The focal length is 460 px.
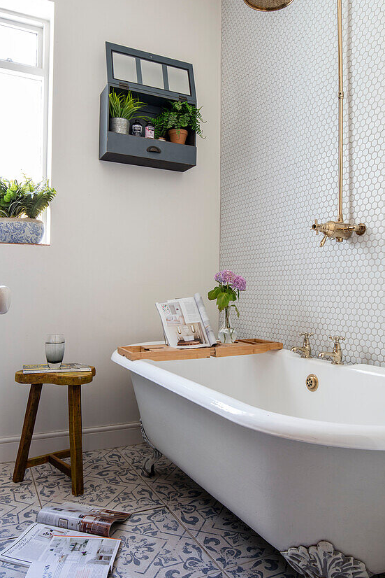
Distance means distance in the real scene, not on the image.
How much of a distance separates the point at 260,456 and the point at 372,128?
1.39 metres

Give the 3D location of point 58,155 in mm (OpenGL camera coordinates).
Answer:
(-731, 725, -2517)

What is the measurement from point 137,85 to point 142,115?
0.19 meters

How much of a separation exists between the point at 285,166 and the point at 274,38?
2.43 ft

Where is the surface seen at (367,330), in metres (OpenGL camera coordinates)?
(0.71, -0.17, -1.88)

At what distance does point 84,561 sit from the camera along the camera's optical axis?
1463 millimetres

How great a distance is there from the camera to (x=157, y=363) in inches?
80.3

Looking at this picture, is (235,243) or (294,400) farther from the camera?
(235,243)

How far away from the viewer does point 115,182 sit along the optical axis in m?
2.66

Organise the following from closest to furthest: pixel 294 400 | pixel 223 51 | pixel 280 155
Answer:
pixel 294 400 < pixel 280 155 < pixel 223 51

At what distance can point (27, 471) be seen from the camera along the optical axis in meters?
2.23

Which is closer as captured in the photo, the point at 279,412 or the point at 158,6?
the point at 279,412

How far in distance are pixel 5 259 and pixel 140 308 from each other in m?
0.78

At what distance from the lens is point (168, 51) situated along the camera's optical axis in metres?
2.85

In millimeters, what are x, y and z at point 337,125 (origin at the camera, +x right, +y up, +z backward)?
(650, 729, -2066)

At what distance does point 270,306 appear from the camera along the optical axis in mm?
2488

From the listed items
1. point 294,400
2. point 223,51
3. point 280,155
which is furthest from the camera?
point 223,51

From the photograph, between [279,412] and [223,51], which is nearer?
[279,412]

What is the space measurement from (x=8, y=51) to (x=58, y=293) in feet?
4.66

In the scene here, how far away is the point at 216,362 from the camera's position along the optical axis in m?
2.21

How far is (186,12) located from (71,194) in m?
1.43

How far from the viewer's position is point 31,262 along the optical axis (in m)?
2.43

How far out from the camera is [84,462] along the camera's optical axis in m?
2.34
